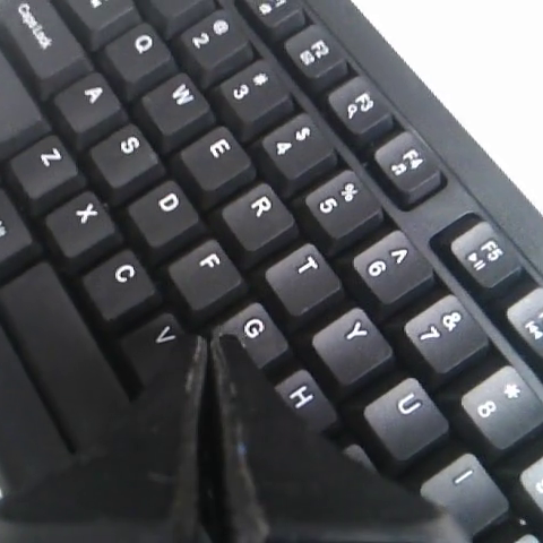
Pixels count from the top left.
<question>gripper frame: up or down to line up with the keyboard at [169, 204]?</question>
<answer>up</answer>
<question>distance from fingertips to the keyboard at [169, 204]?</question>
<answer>~5.0 centimetres</answer>
